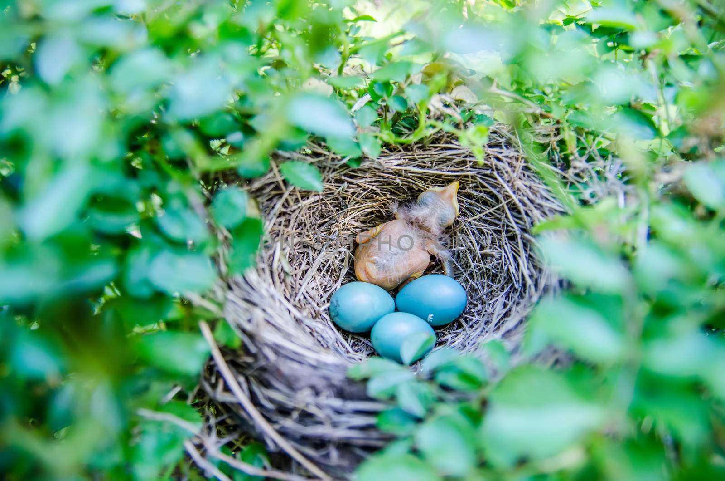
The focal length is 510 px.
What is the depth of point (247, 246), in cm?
12.2
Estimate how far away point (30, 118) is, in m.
0.091
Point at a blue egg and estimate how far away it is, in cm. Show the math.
Position in the image: (433, 298)
Edge pixels: (395, 297), (467, 301)
Size in the image = √((467 - 395)² + (301 - 297)²) = 72 px
Real size ≈ 2.8 cm
Depth = focal length × real size / size in the image = 510 × 2.8 / 72 = 19.8 cm
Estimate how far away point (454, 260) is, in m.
0.224
